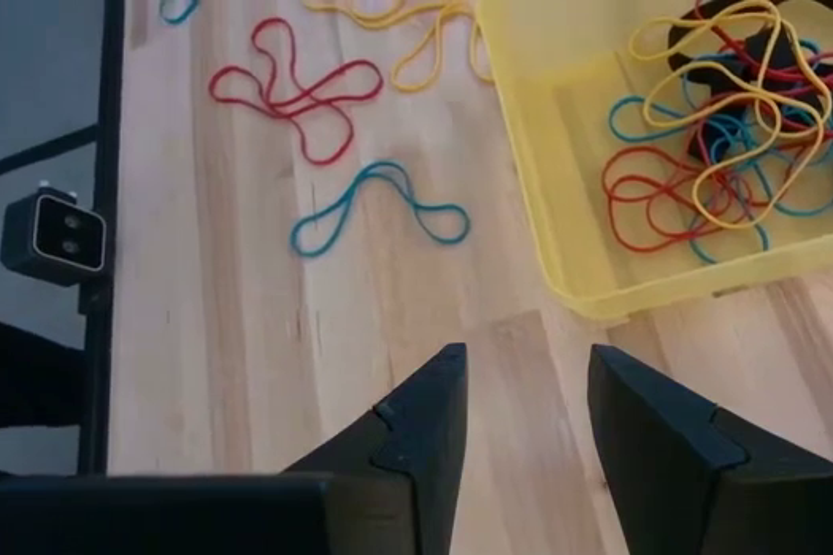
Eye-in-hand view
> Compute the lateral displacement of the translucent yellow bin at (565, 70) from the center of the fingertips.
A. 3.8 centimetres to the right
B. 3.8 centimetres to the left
A
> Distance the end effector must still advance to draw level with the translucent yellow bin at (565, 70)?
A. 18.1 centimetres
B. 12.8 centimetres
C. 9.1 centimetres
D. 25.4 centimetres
D
